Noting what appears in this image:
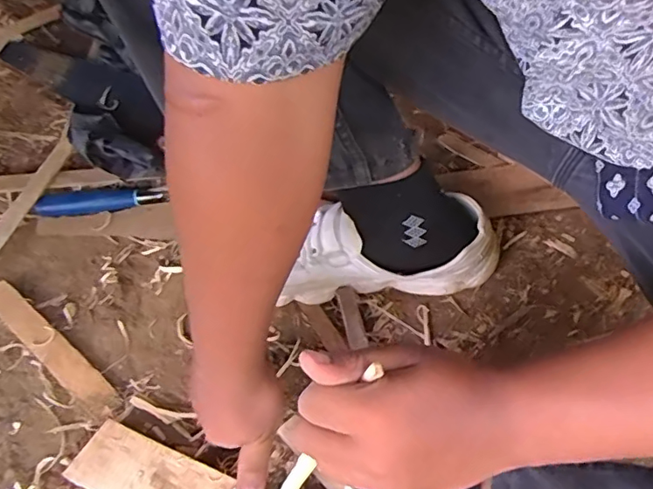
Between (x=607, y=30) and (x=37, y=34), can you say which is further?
(x=37, y=34)

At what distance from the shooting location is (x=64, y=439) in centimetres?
53.9

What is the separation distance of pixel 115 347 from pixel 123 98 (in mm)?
307

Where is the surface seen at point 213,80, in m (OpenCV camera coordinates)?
(-0.046, -0.068, 0.225)

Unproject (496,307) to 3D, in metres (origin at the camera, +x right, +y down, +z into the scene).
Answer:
(0.175, 0.065, 0.536)

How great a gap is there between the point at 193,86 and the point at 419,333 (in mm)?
373

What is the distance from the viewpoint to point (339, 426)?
0.942 ft

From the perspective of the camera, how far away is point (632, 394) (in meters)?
0.241

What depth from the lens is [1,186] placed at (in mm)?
647

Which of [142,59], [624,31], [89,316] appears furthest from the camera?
[89,316]

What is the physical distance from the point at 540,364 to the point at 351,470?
0.117 meters

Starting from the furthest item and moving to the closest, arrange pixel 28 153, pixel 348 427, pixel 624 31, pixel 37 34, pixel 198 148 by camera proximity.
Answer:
pixel 37 34
pixel 28 153
pixel 348 427
pixel 198 148
pixel 624 31

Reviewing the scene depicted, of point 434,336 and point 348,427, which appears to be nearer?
point 348,427

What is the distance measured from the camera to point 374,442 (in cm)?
28.0

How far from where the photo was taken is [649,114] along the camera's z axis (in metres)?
0.229

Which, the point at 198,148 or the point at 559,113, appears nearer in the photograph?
the point at 198,148

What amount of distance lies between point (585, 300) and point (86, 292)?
1.733ft

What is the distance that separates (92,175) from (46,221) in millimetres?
72

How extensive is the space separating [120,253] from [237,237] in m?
0.389

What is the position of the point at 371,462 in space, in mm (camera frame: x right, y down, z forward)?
(25, 117, 284)

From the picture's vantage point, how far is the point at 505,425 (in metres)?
0.283

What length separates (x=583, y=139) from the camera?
28.6cm

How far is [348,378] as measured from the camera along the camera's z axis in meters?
0.289
